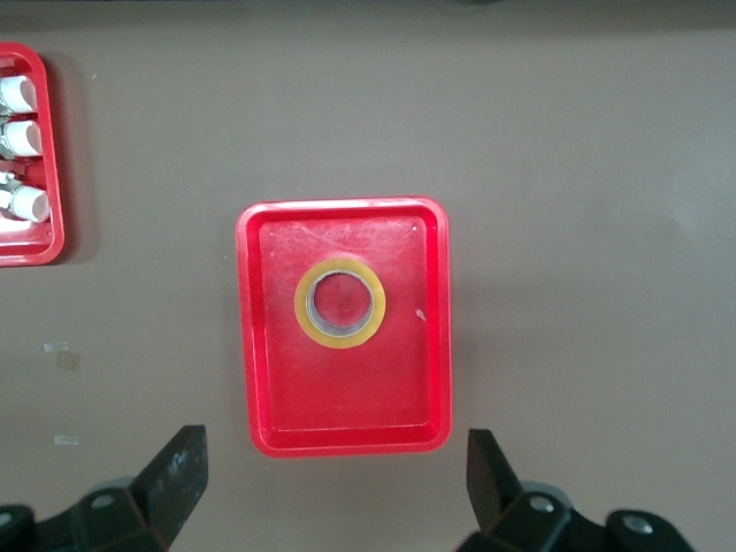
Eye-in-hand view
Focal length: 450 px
The left/right displacement of the tape at column 328, row 334 relative to the tool tip is 1.5 inches to the left.
The forward offset of the tape at column 328, row 334 from the gripper's fingertips along the gripper's axis is 15.0 inches.
